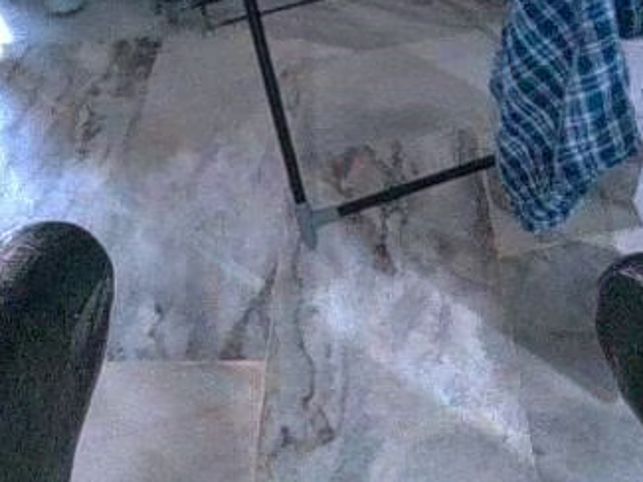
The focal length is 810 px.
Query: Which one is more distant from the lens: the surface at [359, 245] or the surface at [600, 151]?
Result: surface at [359, 245]
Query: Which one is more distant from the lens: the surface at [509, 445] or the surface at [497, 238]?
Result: surface at [497, 238]
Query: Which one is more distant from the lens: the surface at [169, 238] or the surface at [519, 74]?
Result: surface at [169, 238]
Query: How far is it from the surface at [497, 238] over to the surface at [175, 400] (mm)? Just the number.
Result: 494
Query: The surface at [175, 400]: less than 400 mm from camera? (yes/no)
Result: No
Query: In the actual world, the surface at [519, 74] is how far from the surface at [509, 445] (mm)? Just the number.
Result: 492
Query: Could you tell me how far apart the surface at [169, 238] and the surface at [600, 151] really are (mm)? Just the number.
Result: 763
